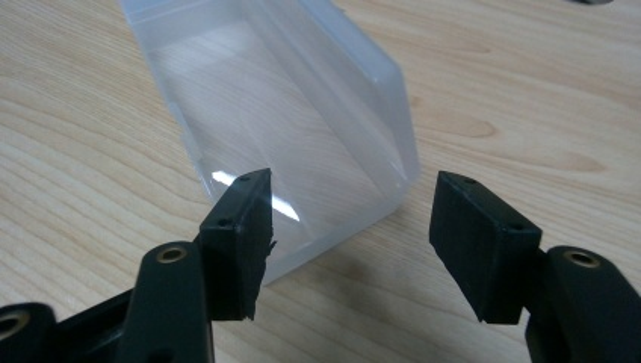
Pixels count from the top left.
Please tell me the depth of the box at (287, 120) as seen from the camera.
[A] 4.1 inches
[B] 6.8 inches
B
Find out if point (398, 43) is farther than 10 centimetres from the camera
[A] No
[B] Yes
B
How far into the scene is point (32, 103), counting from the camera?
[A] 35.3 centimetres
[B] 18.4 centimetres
B
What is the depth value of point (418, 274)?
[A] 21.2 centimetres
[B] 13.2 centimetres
B
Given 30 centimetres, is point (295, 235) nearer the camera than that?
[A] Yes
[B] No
A
